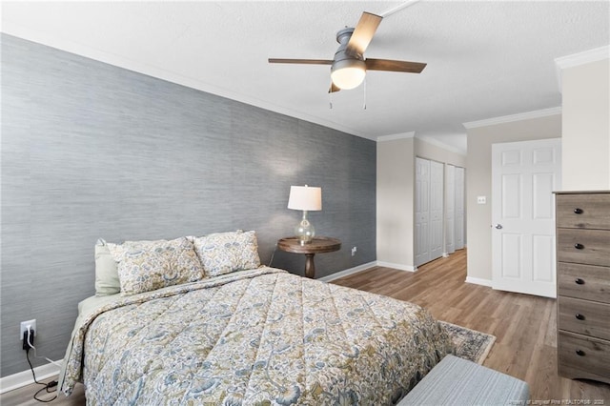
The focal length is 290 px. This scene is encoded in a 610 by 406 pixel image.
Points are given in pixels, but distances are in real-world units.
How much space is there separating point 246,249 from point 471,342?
84.5 inches

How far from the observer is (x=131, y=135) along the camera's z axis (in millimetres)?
2420

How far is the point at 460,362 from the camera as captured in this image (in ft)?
4.79

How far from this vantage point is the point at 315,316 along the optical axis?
1613 millimetres

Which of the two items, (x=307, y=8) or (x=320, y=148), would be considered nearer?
(x=307, y=8)

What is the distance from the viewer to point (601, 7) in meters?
1.75

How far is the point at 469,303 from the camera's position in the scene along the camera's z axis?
3.50 meters

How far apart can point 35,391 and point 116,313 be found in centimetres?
94

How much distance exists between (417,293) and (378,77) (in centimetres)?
276

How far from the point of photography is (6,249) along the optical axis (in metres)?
1.89

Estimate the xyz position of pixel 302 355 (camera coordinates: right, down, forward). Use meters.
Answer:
(-0.01, 0.64, 1.22)

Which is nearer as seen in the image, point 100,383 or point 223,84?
point 100,383

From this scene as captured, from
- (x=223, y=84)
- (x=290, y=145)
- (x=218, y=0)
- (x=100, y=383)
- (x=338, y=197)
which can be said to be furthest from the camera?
(x=338, y=197)

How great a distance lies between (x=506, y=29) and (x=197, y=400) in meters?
2.72

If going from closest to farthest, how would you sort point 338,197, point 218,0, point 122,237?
point 218,0 < point 122,237 < point 338,197

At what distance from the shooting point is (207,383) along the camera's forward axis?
3.43 ft

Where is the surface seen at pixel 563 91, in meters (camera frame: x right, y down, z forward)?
(2.21, -0.96, 2.48)

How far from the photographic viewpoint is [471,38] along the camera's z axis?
6.87ft

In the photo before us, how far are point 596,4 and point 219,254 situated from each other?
3.06 metres

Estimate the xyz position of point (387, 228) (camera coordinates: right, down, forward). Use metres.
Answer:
(1.51, 0.46, 5.31)

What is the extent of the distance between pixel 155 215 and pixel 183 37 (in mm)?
1458

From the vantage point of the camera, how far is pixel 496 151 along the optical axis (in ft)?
13.0

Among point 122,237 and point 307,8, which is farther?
point 122,237
